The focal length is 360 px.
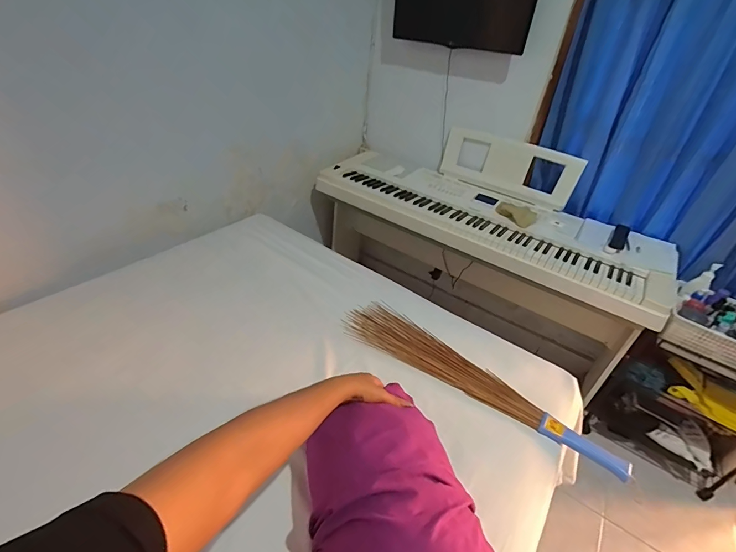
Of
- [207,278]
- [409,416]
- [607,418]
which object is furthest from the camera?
[607,418]

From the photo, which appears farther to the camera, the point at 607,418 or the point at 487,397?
the point at 607,418

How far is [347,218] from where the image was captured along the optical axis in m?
1.878

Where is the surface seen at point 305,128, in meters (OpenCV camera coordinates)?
(-0.277, -0.652, 1.597)

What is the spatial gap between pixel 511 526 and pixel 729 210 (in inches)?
48.79

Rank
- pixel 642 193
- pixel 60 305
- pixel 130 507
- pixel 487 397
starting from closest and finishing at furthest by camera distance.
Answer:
pixel 130 507
pixel 487 397
pixel 60 305
pixel 642 193

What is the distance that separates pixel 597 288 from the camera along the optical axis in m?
1.136

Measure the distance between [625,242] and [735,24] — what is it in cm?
65.3

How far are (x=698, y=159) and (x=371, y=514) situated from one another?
1489 mm

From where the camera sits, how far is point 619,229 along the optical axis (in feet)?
4.369

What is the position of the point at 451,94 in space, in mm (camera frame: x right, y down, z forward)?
(366, -793, 1582)

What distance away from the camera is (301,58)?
1450 mm

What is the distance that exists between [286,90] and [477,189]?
2.941 feet

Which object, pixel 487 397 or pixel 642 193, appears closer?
pixel 487 397

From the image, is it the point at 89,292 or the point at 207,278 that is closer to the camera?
the point at 89,292

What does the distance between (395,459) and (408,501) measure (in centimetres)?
5.8

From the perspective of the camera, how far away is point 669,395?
1.281 meters

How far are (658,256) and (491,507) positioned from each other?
1.100 meters

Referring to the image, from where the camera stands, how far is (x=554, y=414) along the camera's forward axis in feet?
2.668

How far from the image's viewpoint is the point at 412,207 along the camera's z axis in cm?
149.4

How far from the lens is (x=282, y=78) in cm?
137.7

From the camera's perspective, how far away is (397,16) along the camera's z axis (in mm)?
1500

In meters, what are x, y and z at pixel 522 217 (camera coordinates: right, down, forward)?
(0.596, -0.225, 1.396)
